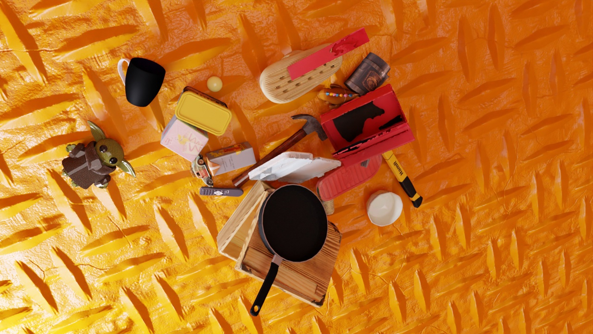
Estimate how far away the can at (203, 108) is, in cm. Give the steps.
Edges: (178, 99), (229, 123)
Physical size across the line of sight ≈ 14.4 cm
Apparent size = √((229 - 178)² + (123 - 99)²) = 56 px
Focal length ≈ 430 px
Depth = focal length · physical size / apparent size = 430 · 14.4 / 56 = 110.6 cm
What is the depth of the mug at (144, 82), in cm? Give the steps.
Edges: (141, 57), (141, 107)
Physical size across the line of sight ≈ 12.1 cm
Apparent size = 107 - 57 = 50 px
Depth = focal length · physical size / apparent size = 430 · 12.1 / 50 = 104.1 cm
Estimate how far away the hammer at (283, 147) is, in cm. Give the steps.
Edges: (232, 180), (323, 129)
Physical size across the line of sight ≈ 29.9 cm
Apparent size = √((323 - 232)² + (180 - 129)²) = 104 px
Depth = focal length · physical size / apparent size = 430 · 29.9 / 104 = 123.6 cm
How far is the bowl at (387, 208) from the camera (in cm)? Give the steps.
Edges: (366, 208), (402, 208)
Physical size across the line of sight ≈ 11.4 cm
Apparent size = 402 - 366 = 36 px
Depth = focal length · physical size / apparent size = 430 · 11.4 / 36 = 136.2 cm
